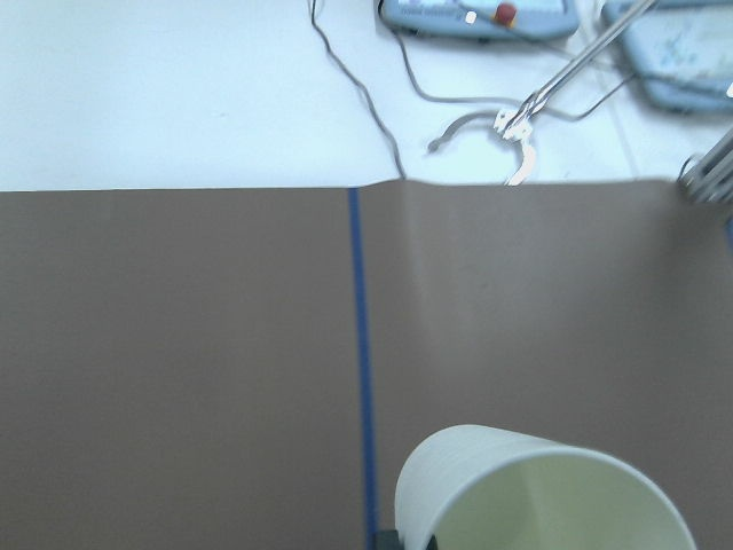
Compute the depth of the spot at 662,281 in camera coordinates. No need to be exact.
about 21 inches
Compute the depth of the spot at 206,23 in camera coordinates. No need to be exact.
about 31 inches
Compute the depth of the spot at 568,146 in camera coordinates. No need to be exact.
about 29 inches
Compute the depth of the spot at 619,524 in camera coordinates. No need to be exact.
about 8 inches
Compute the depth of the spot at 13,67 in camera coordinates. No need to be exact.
about 28 inches
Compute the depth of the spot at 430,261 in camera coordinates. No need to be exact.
about 20 inches
